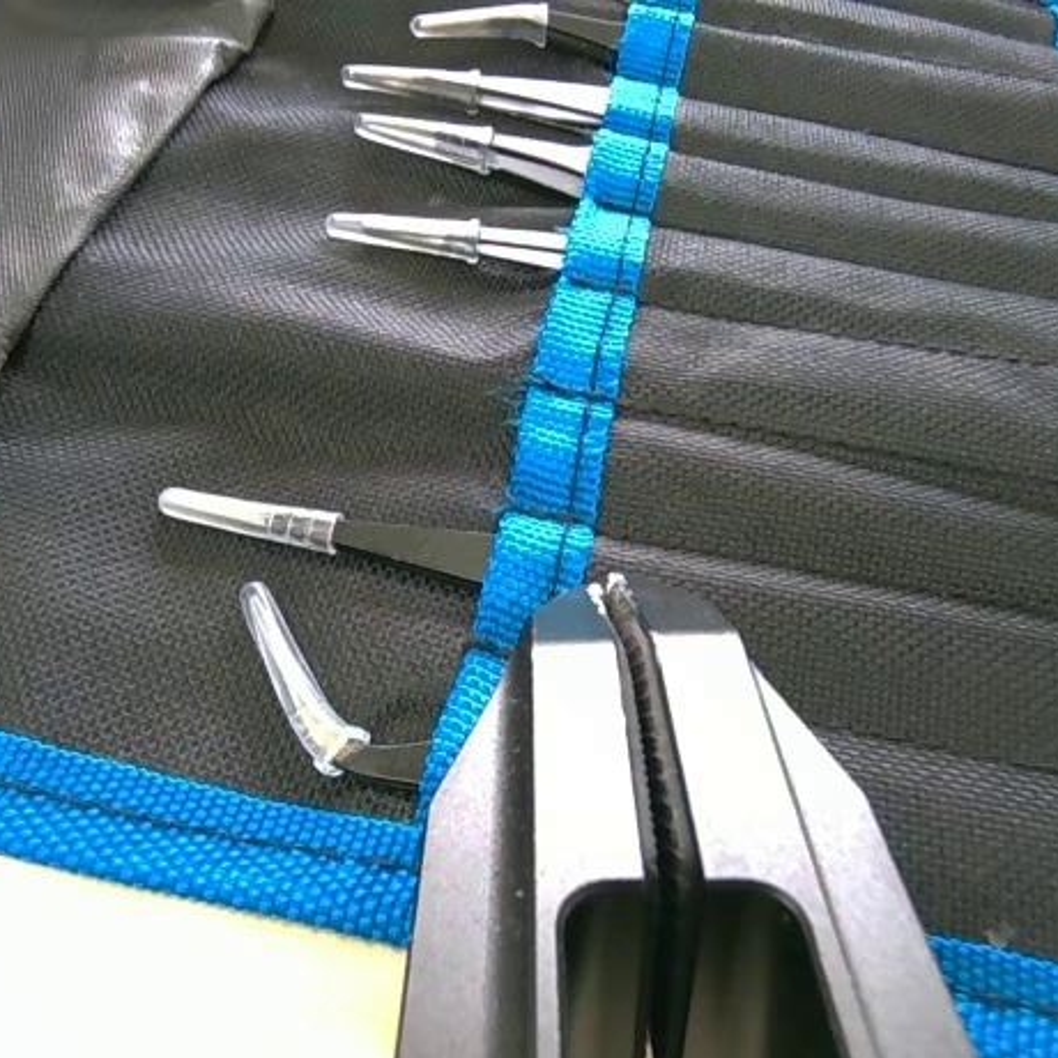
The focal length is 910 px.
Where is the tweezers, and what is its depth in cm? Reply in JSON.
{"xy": [451, 231], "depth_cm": 14.4}
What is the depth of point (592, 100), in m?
0.162
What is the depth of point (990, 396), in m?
0.128
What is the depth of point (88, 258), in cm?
14.2
